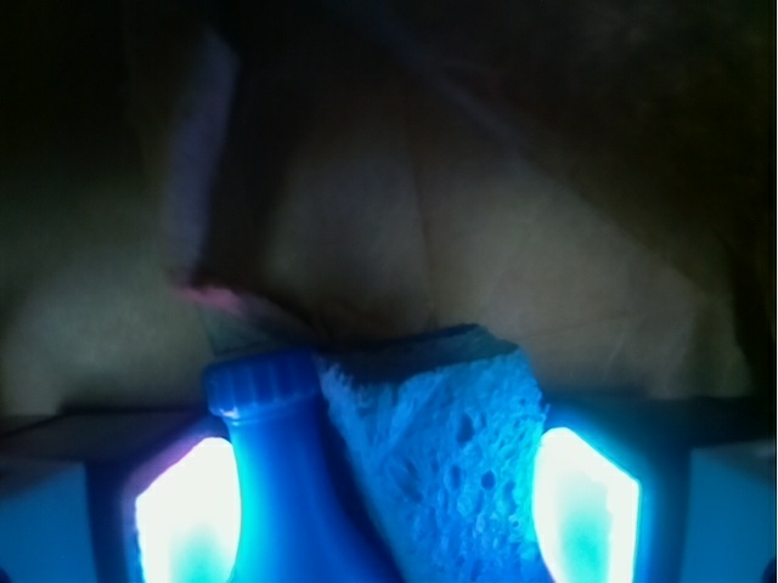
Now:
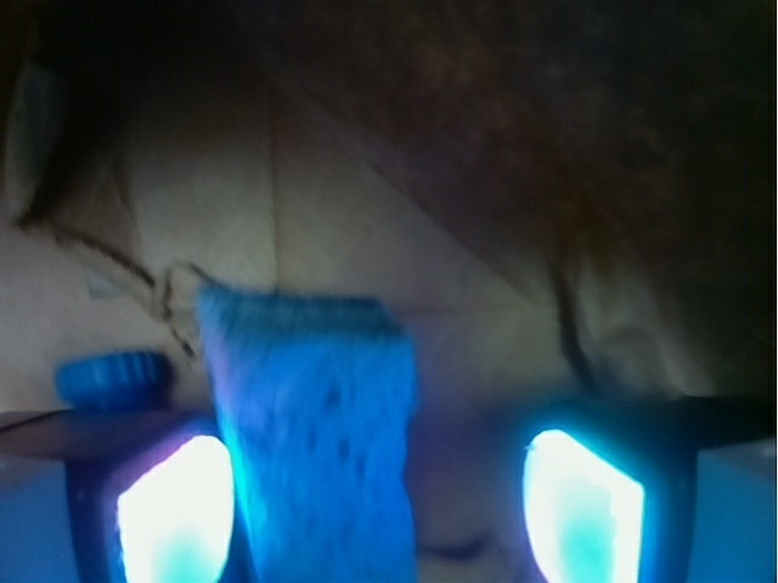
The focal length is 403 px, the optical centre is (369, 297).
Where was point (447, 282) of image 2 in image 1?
[618, 281]
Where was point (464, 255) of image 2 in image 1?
[634, 247]
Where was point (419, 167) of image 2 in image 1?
[578, 148]
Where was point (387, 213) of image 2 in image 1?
[546, 208]
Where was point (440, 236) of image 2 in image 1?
[606, 228]
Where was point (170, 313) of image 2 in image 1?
moved
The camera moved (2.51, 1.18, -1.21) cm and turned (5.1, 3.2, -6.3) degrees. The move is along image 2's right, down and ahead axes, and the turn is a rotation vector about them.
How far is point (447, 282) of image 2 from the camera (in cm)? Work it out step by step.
In image 1: (618, 281)
Lens distortion: too large to triangulate
Depth by eye: about 8.7 cm
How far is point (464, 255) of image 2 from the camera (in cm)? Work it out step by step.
In image 1: (634, 247)
Lens distortion: too large to triangulate
Depth by eye: about 8.8 cm
